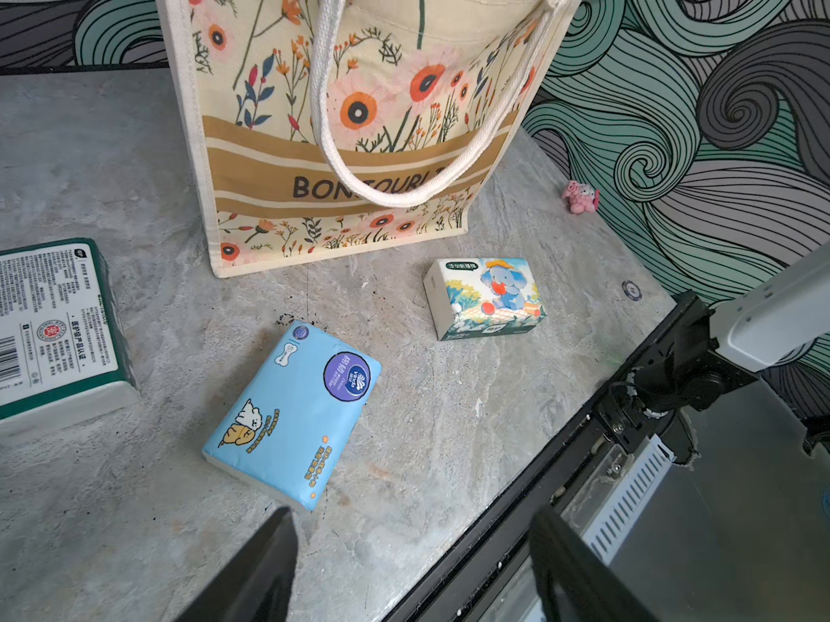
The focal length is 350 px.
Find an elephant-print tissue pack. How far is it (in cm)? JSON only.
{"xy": [484, 299], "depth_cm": 43.3}
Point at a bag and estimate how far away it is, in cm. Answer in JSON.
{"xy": [411, 89], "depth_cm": 28.0}
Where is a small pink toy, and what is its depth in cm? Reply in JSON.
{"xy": [584, 197], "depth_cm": 66.6}
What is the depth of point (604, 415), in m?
0.476
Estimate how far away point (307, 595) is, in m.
0.302
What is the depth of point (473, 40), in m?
0.264
